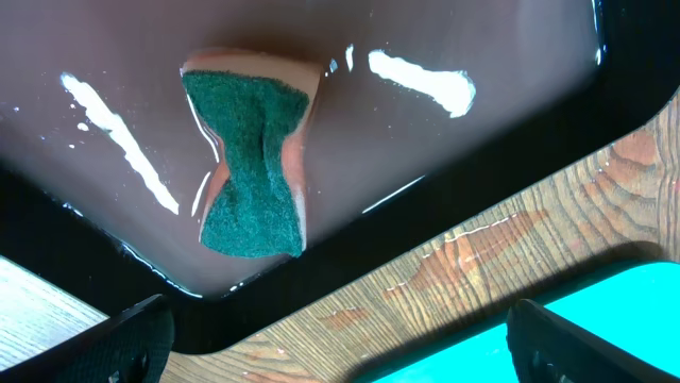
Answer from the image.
If I wanted my jaws lined up with the black tray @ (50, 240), how far would I slide sideways (cm)? Tell me briefly. Answer: Something like 13.3 centimetres to the left.
Check the wrist cam and decide if the hand goes up or down to aim at the sponge. Tell me briefly. Answer: Camera frame says up.
Test item: indicate whether the sponge is located left or right of the gripper. Tell me briefly. Answer: The answer is left.
Is the gripper going to be short of the black tray even after moving 3 centimetres in the direction it points? Answer: yes
Along the direction of approach, how far does the sponge lie ahead of the tips (cm)? Tell me briefly. Answer: Still 5.5 centimetres.
